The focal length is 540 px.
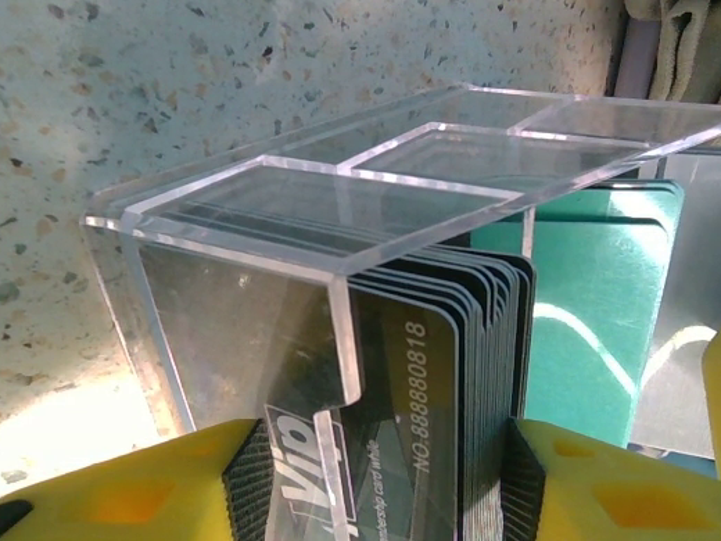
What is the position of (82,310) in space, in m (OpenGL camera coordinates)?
(-0.048, -0.007, -0.095)

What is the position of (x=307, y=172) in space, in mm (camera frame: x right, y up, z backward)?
(-10, 18, -99)

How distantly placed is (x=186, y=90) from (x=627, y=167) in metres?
0.077

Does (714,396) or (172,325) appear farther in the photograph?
(714,396)

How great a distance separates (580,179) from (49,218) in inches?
3.40

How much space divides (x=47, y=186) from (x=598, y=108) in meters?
0.109

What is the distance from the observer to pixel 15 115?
78 mm

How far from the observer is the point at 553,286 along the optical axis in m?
0.106

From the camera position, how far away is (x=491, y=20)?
0.447ft

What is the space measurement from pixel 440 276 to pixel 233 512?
4.3cm

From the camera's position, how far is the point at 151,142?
9.2 centimetres

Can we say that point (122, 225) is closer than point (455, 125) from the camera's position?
Yes

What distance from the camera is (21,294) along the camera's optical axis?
0.288 feet

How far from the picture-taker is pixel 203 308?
0.288 feet

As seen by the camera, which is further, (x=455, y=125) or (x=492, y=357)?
(x=455, y=125)

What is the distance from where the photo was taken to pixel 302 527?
102 mm

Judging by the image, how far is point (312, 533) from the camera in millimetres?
101

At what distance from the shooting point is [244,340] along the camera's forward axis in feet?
0.282

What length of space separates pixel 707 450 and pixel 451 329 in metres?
0.113

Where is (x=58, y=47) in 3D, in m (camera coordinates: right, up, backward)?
(-0.044, 0.033, -0.079)

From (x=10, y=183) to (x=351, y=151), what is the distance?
58mm

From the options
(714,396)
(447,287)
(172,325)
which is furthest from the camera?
(714,396)

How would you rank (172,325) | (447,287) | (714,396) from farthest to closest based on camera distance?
(714,396) → (172,325) → (447,287)
